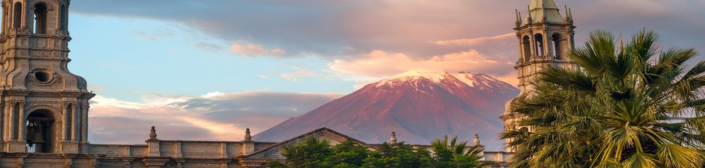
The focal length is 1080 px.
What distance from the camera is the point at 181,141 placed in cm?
6772

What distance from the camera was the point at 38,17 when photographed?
68.0 metres

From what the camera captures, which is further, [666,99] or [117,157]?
[117,157]

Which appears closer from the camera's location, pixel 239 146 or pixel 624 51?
pixel 624 51

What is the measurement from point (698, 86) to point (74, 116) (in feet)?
144

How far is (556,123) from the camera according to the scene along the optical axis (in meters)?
31.6

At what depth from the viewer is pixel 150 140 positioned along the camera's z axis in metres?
66.9

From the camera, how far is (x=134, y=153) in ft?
220

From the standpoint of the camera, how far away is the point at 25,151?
63.3 metres

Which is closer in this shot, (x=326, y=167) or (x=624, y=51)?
(x=624, y=51)

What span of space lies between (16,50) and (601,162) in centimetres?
4504

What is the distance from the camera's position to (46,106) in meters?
65.0

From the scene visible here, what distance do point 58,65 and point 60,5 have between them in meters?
3.63

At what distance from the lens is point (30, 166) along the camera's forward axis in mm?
63838

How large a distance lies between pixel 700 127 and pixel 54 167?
44.4 meters

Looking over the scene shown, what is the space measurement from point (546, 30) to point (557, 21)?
121 cm

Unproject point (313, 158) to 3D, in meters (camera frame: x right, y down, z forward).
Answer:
(-1.97, 3.75, 54.48)

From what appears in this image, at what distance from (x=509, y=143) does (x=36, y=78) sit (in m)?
40.4

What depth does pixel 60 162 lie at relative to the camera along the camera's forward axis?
64.4 meters

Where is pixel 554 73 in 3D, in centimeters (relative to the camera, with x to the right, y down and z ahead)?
(582, -31, 3114)

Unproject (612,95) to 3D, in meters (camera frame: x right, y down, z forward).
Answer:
(7.22, 0.33, 29.97)

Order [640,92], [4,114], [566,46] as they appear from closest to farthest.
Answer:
1. [640,92]
2. [4,114]
3. [566,46]

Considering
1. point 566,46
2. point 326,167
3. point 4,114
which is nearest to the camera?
point 326,167
